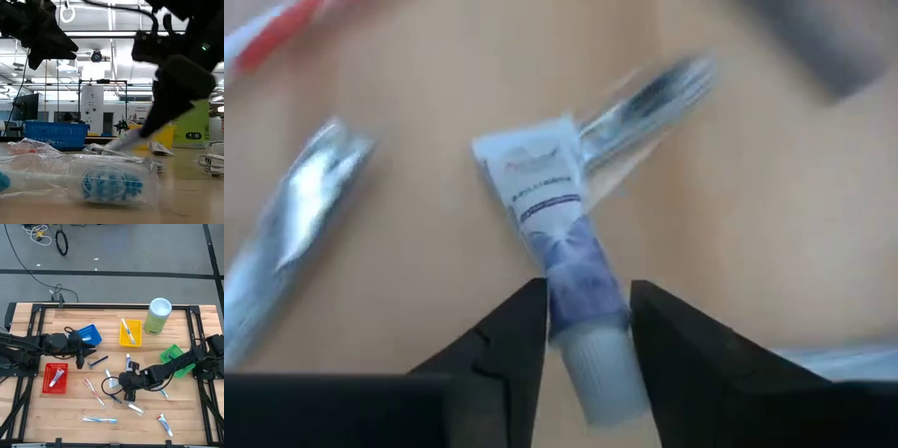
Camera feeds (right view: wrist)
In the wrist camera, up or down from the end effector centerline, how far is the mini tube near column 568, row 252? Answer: Nudge it 0.010 meters up.
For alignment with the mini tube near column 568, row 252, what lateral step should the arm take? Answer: Should be 0.008 meters left.
